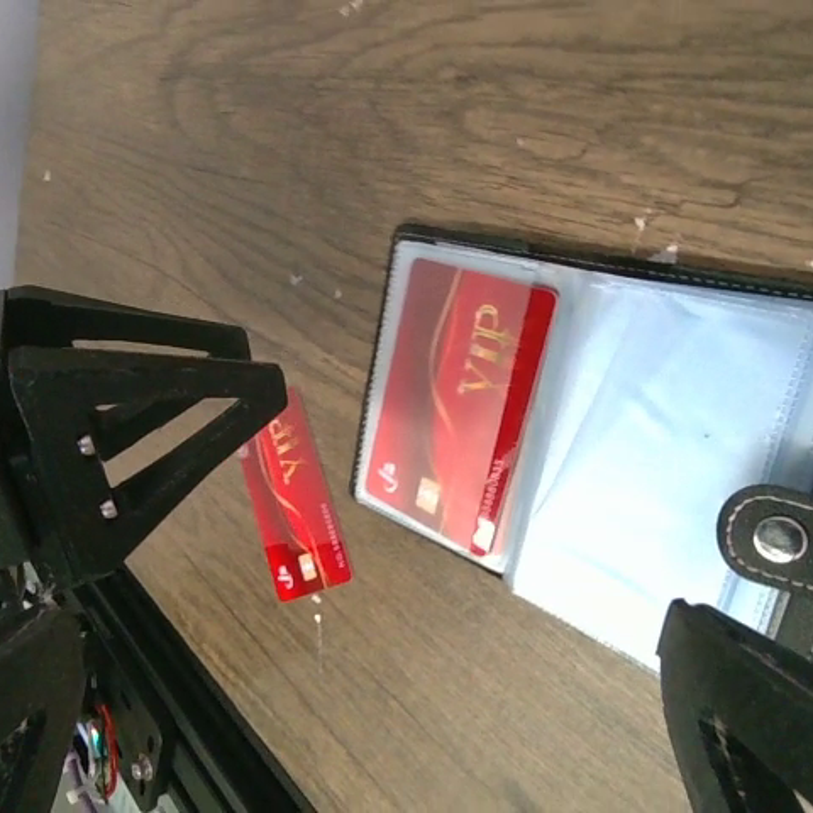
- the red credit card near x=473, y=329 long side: 3.3 inches.
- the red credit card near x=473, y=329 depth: 8.0 inches.
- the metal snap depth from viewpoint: 5.4 inches.
